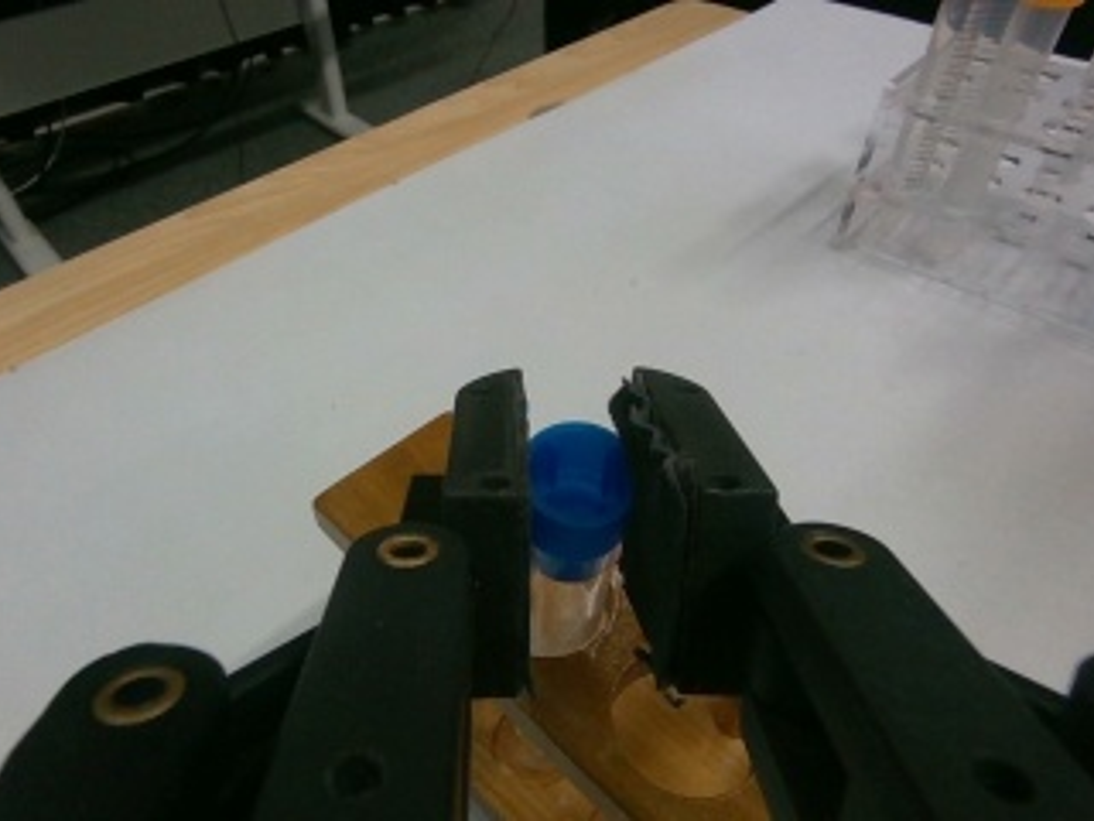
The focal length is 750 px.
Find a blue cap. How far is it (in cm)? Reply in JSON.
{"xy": [579, 460], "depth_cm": 8.9}
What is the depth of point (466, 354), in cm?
29.9
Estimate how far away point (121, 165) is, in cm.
171.6
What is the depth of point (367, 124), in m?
1.743
